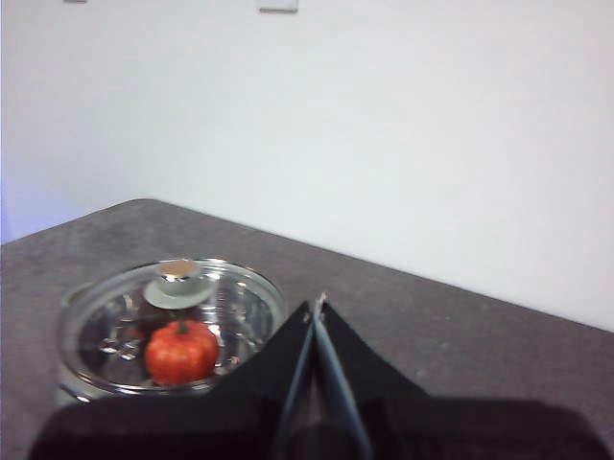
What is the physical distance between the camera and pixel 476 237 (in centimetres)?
80.8

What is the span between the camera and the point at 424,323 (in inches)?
28.62

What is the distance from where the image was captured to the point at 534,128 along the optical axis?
2.300 ft

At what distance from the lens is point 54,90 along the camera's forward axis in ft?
3.869

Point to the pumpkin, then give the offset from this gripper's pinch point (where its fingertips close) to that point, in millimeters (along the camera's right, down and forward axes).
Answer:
[182,351], offset (-146, 110, 345)

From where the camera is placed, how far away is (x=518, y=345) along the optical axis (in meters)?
0.688

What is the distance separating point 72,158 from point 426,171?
1014 millimetres

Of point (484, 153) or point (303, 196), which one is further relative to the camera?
point (303, 196)

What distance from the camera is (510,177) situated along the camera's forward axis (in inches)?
29.25

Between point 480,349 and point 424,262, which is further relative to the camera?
point 424,262

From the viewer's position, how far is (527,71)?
0.678m

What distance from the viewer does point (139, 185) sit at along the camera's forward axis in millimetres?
1176

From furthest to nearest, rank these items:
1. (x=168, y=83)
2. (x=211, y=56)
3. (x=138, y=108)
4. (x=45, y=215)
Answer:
(x=45, y=215) > (x=138, y=108) > (x=168, y=83) > (x=211, y=56)

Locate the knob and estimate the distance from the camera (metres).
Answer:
(177,287), 0.450 metres

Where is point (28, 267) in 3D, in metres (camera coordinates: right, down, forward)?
(-0.528, 0.073, 0.802)

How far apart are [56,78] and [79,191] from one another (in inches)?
12.62

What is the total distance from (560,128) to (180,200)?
2.841 ft

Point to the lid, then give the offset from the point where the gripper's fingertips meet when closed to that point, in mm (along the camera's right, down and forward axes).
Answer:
(230, 296), offset (-108, 62, 424)

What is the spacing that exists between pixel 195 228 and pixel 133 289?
18.66 inches

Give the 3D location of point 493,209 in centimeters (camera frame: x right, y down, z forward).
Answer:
(31.9, -3.4, 77.5)
